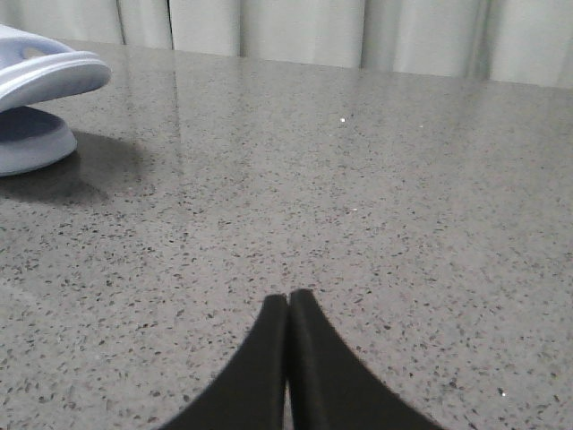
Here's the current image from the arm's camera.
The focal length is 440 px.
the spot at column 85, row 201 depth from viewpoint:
270 millimeters.
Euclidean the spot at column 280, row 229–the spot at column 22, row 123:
187 millimeters.
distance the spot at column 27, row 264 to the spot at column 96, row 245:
32 millimeters.
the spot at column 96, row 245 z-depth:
234 millimeters.
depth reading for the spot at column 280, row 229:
254 millimeters.
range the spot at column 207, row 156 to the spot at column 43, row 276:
153 millimeters.
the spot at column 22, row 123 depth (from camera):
291 millimeters.
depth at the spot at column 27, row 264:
218 millimeters.
